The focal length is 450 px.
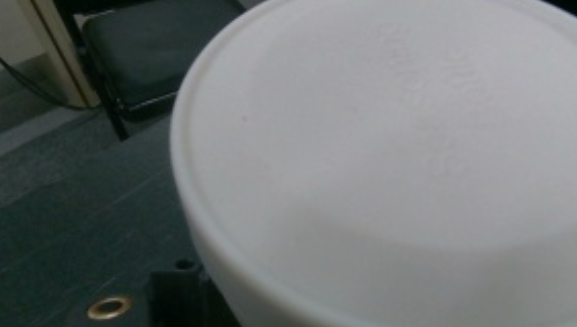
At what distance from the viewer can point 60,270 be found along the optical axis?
0.708 feet

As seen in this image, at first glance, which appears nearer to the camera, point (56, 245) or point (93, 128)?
point (56, 245)

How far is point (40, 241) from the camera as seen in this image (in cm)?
22.7

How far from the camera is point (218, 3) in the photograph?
122.1 centimetres

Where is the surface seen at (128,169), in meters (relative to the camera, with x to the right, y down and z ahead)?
(-0.088, 0.004, 0.258)

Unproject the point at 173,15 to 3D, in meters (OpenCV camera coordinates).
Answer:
(-0.282, -0.368, 1.175)

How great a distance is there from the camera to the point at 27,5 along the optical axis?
1.280m

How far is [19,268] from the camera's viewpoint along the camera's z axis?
21.8cm

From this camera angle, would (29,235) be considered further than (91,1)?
No

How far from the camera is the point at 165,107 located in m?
1.017

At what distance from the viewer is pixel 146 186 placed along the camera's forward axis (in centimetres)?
24.8

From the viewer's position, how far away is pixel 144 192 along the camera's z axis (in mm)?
245

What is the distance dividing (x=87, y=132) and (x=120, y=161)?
133.7 centimetres

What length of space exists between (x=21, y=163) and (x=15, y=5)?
44.2 cm

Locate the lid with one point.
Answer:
[436, 167]

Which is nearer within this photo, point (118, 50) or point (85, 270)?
point (85, 270)

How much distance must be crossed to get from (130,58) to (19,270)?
0.911 metres

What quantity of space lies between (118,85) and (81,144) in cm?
55.2
